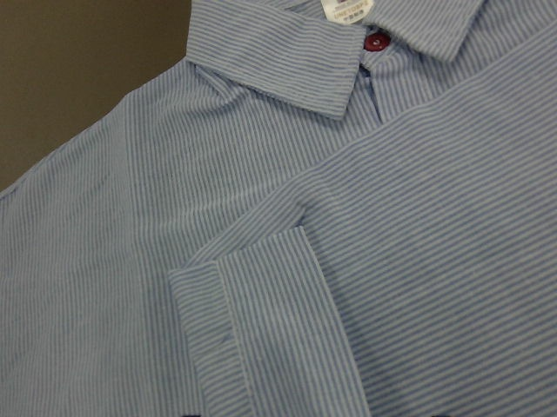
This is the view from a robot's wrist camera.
- From this vantage point, how far off is the surface at 204,218? Answer in cm. Round it.
- 20 centimetres.
- is the surface at 454,297 closer than 30 centimetres to the camera
Reply YES or NO.
- YES.
- camera to the surface at 314,40 distance pls
Answer in cm. Round it.
- 21 centimetres.
- Which of the surface at 382,326 and the surface at 56,384 is at the greater distance from the camera?
- The surface at 56,384.
- distance camera the surface at 511,366
Answer in cm. Round it.
- 14 centimetres.
- At what distance from the camera does the surface at 32,193 appear? Answer in cm. Round it.
- 25 centimetres.
- Distance between the surface at 314,40 and the surface at 56,384 please
Answer in cm. Round it.
- 22 centimetres.
